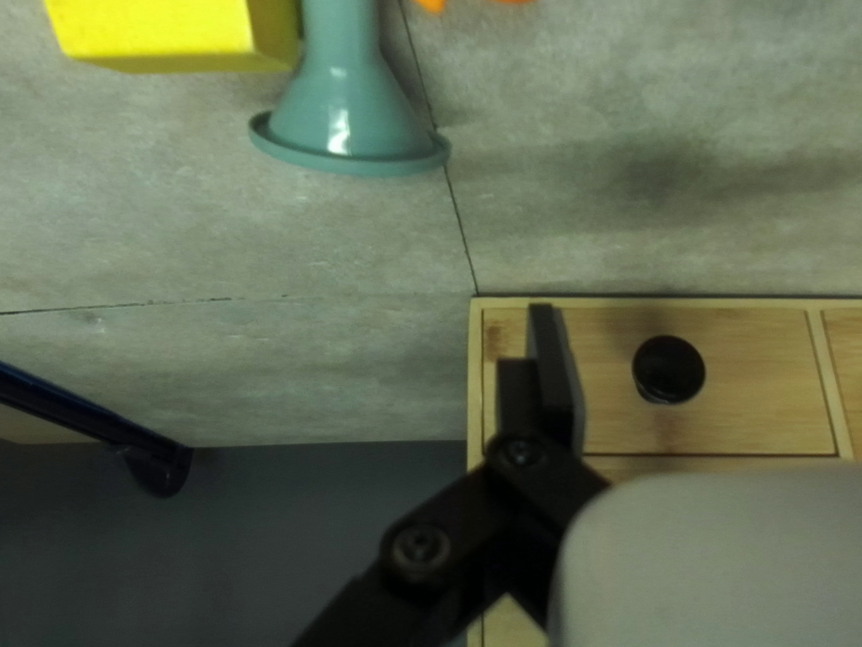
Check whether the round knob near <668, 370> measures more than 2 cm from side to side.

yes

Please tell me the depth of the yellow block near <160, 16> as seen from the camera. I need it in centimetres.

13.0

